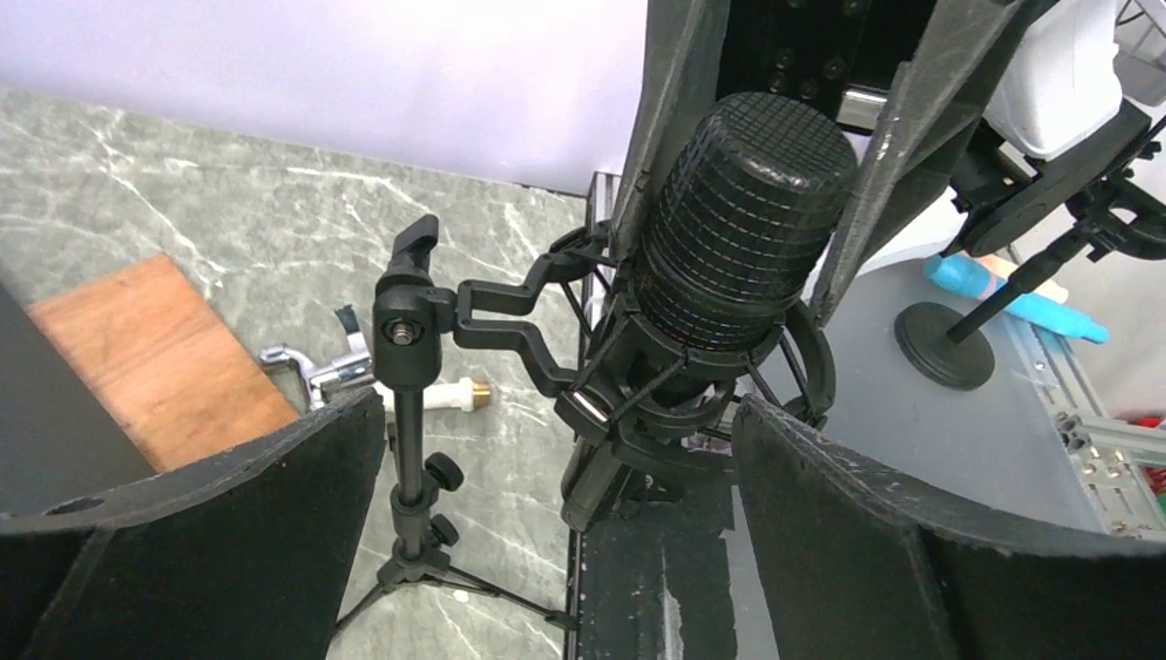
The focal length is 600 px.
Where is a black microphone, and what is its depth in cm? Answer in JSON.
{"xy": [747, 205], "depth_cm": 13.0}
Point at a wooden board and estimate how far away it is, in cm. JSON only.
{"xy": [147, 344], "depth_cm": 44.5}
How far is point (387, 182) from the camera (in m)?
0.618
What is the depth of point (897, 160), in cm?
13.2
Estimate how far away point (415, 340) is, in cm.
16.6
